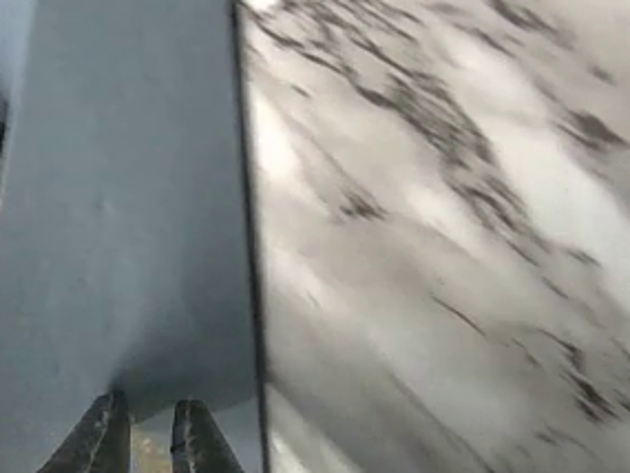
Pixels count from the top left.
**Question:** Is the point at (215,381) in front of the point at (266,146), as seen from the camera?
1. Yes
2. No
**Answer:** 2

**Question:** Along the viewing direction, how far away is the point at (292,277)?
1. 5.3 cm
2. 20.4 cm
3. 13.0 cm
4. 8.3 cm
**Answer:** 3

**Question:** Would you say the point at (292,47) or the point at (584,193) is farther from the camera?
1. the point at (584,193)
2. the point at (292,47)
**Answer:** 2

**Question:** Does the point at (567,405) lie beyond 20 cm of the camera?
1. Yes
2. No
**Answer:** 2

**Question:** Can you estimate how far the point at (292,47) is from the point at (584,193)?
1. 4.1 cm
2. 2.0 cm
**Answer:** 1

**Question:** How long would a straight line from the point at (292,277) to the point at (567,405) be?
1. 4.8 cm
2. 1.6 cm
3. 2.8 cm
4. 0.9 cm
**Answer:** 1

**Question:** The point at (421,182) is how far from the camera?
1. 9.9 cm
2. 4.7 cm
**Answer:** 1

